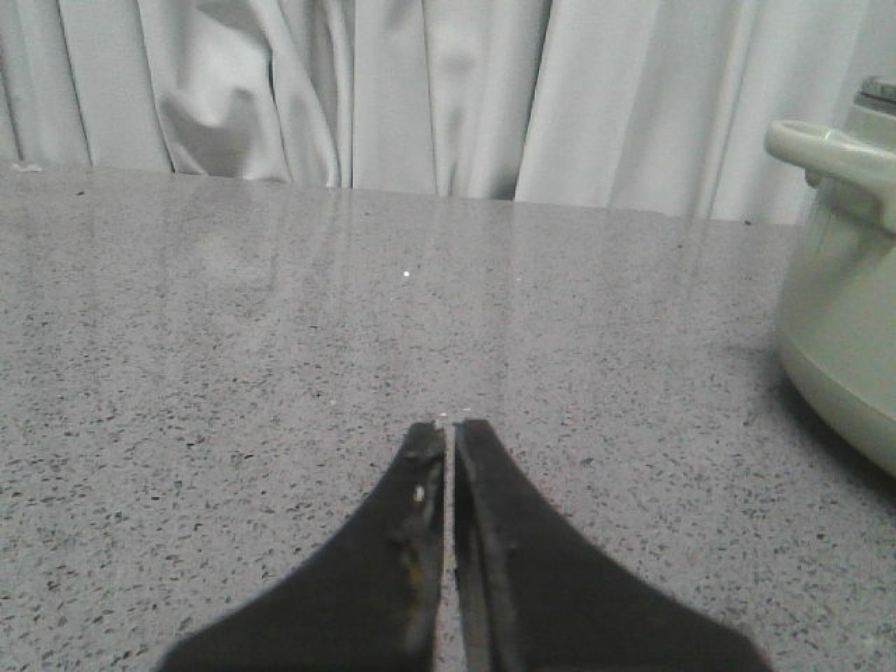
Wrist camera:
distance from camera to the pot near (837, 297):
10.4 inches
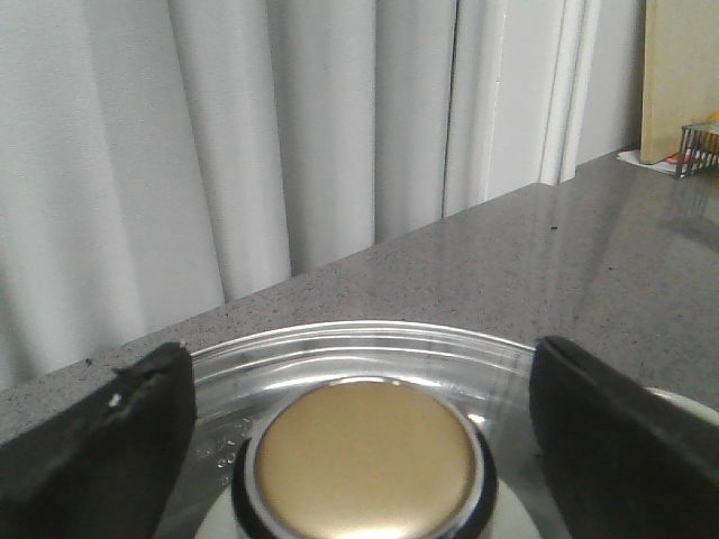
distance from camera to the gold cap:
3.6 inches
